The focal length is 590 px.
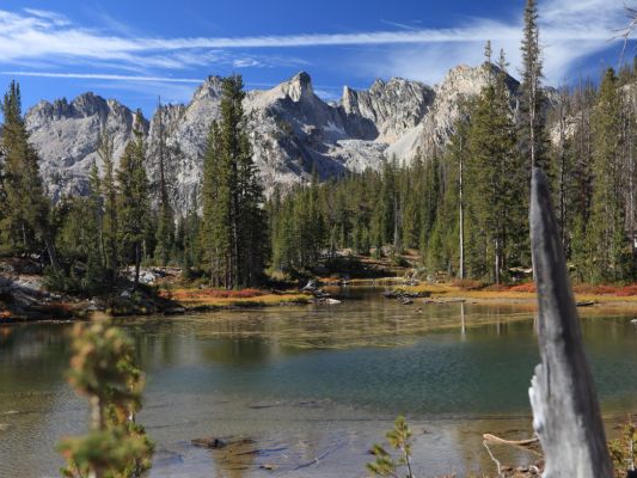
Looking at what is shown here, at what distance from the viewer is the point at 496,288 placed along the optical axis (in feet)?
167

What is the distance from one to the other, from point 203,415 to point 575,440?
1423 centimetres

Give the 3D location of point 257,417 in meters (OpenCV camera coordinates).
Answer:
(-1.67, 4.89, 16.25)

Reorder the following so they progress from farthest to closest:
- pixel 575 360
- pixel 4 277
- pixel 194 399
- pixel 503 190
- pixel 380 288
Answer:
pixel 380 288 → pixel 503 190 → pixel 4 277 → pixel 194 399 → pixel 575 360

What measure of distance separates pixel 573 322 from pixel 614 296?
140 ft

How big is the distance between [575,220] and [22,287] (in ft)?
151

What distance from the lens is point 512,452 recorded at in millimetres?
12553

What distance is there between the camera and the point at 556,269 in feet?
13.0

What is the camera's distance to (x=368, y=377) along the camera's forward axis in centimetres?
2106

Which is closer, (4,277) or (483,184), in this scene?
(4,277)

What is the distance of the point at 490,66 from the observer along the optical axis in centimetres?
6251

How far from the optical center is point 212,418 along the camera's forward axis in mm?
16286

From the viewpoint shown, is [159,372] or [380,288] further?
[380,288]

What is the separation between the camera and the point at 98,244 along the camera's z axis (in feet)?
225

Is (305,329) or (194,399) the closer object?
(194,399)

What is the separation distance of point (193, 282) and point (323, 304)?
836 inches

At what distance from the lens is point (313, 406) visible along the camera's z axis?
56.7 feet

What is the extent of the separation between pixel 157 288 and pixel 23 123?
19.0 metres

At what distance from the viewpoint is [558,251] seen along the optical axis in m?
3.98

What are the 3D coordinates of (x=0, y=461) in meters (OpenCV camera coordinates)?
(-6.80, 4.76, 12.64)

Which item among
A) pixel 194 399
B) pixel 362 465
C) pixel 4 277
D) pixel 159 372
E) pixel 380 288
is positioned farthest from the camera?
pixel 380 288

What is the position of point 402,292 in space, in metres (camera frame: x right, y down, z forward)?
(7.77, 4.94, 55.29)

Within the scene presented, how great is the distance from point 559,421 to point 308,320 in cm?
3456
